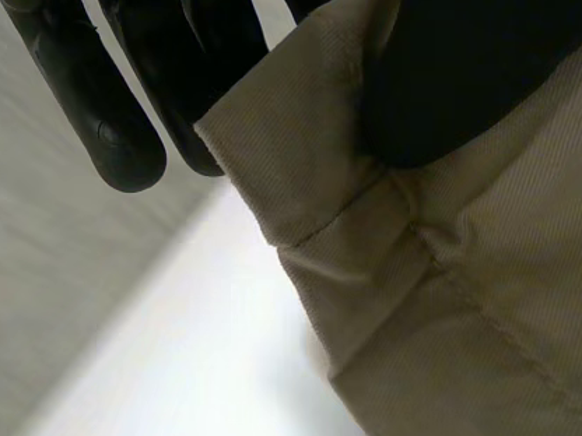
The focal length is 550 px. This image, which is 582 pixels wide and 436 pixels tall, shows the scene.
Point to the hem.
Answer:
[304, 162]

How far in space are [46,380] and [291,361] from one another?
15.44 inches

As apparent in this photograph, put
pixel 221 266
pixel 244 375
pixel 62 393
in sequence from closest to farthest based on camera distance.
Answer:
pixel 244 375
pixel 221 266
pixel 62 393

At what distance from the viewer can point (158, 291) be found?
1.885 ft

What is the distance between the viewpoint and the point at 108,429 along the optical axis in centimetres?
43.7

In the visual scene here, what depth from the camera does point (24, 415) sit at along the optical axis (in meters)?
0.590

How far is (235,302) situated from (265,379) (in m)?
0.101

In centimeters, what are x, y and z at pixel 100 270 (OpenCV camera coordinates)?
(-21.5, 5.9, 61.8)

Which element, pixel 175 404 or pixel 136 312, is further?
pixel 136 312

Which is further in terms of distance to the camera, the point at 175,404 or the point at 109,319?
the point at 109,319

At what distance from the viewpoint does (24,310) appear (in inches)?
22.92

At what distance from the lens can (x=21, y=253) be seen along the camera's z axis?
57.7 centimetres

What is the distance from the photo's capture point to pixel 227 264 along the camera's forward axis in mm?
483

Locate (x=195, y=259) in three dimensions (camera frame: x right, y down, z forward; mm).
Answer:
(-97, 41, 557)

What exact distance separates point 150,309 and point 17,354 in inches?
6.28

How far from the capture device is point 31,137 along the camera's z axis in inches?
22.60

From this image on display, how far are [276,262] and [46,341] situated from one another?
0.324m

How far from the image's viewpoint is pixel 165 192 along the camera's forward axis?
649 mm
